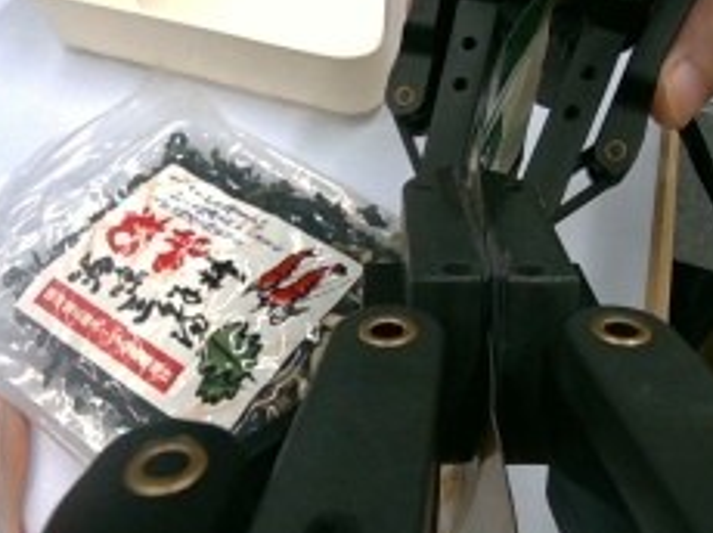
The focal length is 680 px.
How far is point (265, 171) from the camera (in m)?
0.344
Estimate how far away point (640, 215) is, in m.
0.350
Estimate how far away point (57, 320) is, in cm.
28.7
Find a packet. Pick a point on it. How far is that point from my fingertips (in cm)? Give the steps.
Where the fingertips would meet: at (447, 228), depth ≈ 10.8 cm
Packet: at (131, 295), depth ≈ 29.2 cm
Ahead = object depth - fingertip depth = 29.2 - 10.8 = 18.4 cm
Right of the fingertips ≈ -13.0 cm
Down from the fingertips ≈ 2.1 cm
Distance = √(ahead² + right² + down²) = √(18.4² + (-13.0)² + 2.1²) = 22.6 cm
